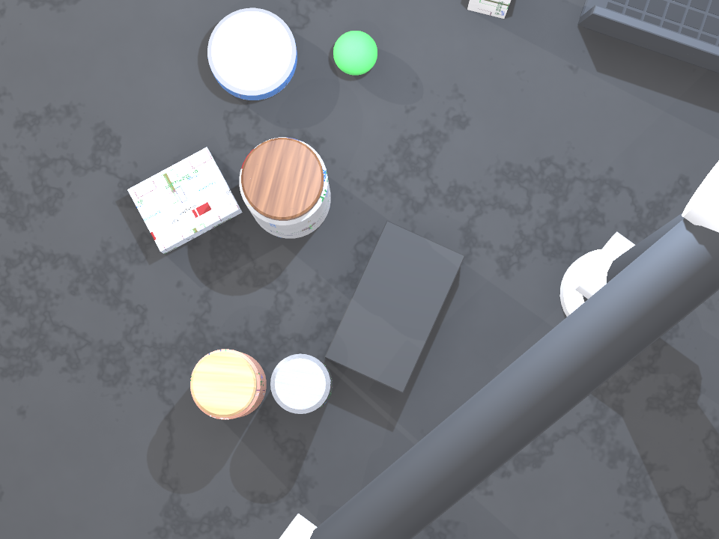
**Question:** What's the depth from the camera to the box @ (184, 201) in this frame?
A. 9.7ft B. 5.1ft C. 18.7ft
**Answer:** B

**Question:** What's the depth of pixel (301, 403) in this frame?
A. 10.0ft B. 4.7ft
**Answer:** B

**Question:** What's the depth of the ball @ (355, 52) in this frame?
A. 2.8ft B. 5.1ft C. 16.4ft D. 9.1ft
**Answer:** B

